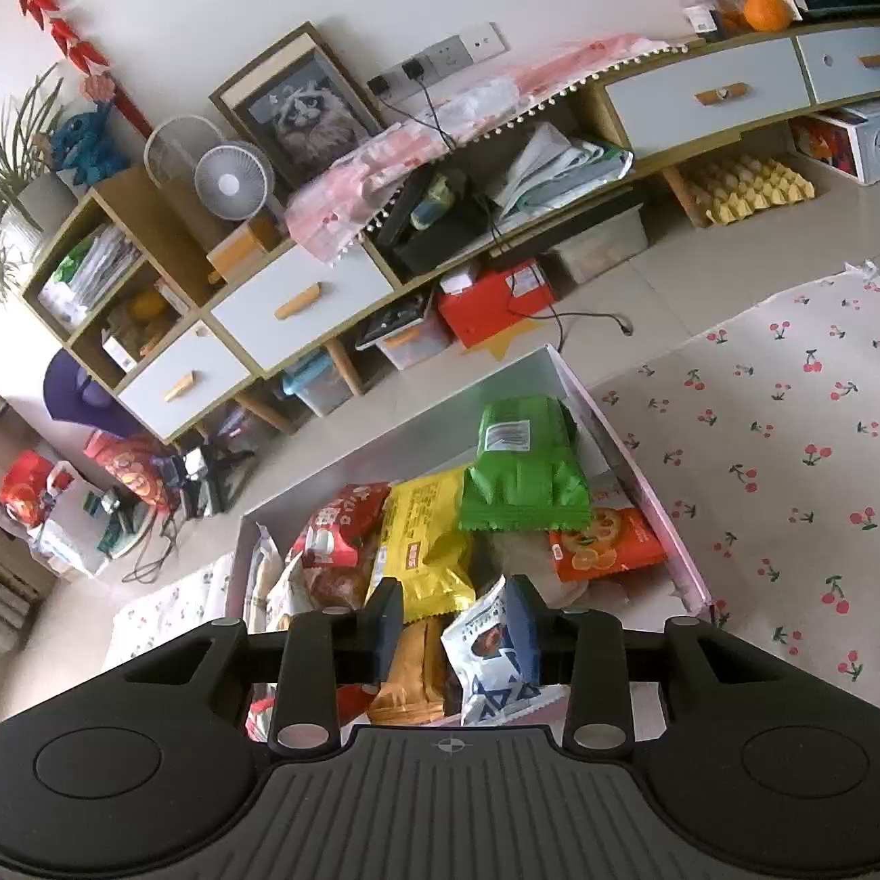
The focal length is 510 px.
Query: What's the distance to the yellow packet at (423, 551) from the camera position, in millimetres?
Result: Maybe 236 millimetres.
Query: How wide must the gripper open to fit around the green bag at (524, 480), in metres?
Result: About 0.045 metres, judging by the image.
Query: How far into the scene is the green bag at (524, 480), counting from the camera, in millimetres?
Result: Approximately 214 millimetres.
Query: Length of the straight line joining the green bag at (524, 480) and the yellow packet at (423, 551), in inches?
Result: Estimated: 2.4 inches.
